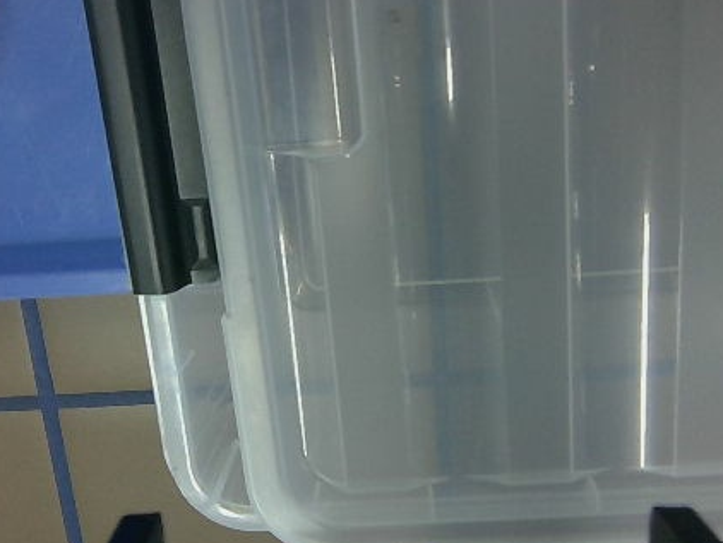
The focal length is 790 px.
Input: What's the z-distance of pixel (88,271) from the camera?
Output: 42.5 cm
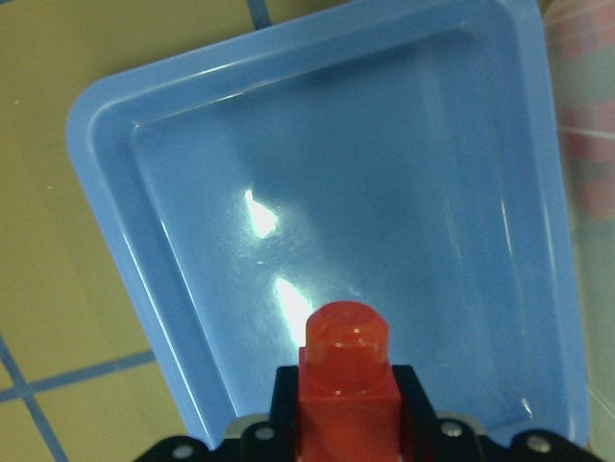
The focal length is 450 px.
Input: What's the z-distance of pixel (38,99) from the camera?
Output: 26.3 cm
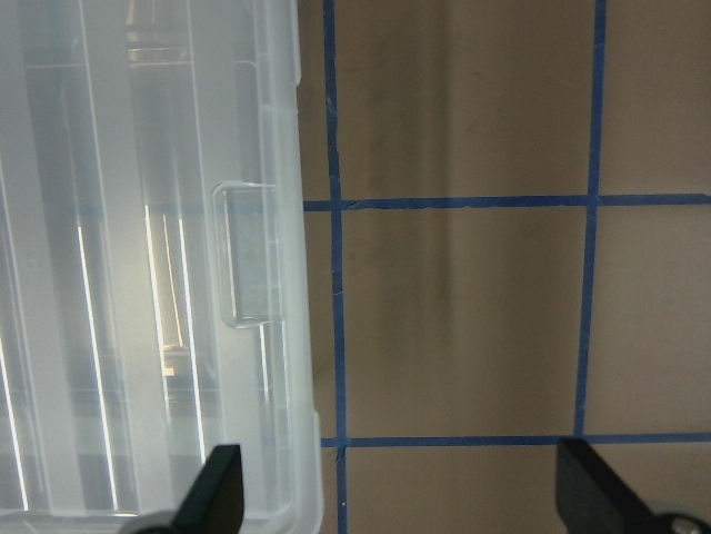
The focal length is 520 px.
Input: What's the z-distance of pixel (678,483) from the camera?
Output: 52.5 cm
